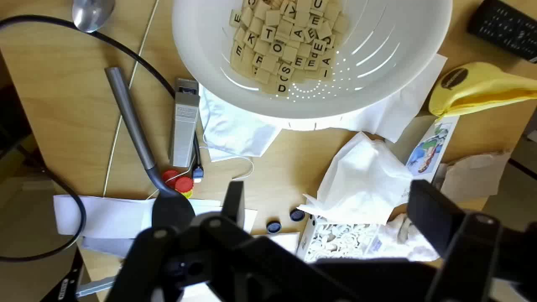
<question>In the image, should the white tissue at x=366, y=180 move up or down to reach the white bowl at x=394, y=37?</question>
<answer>up</answer>
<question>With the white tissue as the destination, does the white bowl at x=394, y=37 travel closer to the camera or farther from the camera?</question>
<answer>farther</answer>
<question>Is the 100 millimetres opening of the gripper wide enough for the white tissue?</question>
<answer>no</answer>
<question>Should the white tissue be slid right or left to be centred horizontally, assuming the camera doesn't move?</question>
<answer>left</answer>
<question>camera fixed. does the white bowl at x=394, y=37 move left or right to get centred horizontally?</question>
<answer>left</answer>
